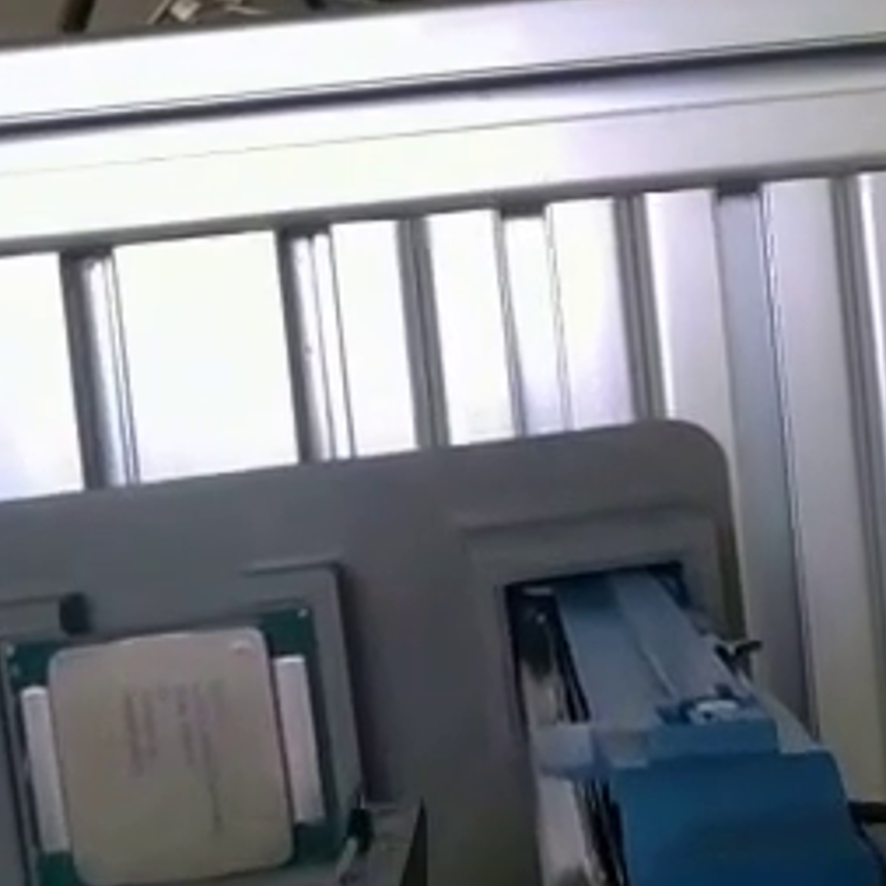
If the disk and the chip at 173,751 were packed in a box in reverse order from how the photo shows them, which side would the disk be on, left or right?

left

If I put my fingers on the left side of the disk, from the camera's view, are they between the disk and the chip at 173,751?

yes

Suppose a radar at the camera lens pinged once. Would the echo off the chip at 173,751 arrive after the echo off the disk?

yes

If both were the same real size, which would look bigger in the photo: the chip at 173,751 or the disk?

the disk

